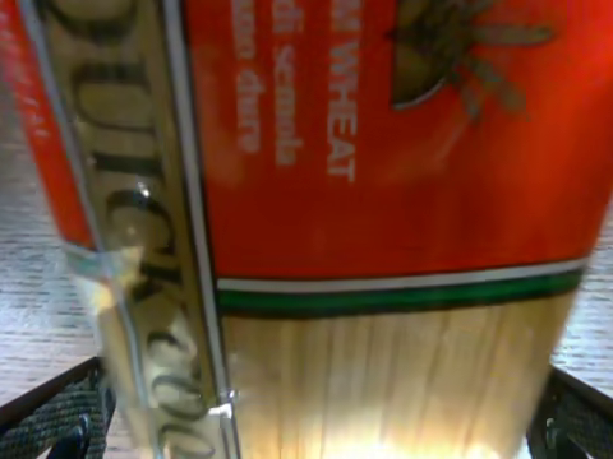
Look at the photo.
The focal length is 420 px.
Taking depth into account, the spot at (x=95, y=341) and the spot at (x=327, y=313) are eight centimetres apart.
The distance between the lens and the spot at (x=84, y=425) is nine centimetres.
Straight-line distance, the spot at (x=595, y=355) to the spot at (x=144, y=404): ten centimetres.
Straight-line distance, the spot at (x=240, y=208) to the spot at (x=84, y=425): seven centimetres.
